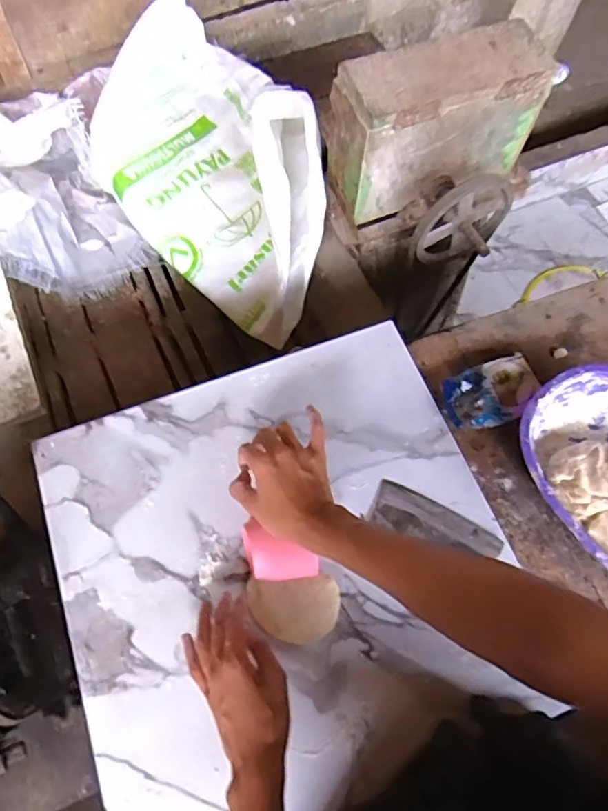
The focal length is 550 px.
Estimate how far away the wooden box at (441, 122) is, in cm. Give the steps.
Edges: (330, 151), (555, 70)
Real size ~ 42.7 cm
Size in the image = sqrt((555 - 330)**2 + (151 - 70)**2) = 239 px
Depth = focal length * real size / size in the image = 550 * 42.7 / 239 = 98.3 cm
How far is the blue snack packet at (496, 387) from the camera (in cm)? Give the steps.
Edges: (444, 413), (536, 379)
Real size ~ 12.7 cm
Size in the image = sqrt((536 - 444)**2 + (413 - 379)**2) = 98 px
Depth = focal length * real size / size in the image = 550 * 12.7 / 98 = 71.3 cm
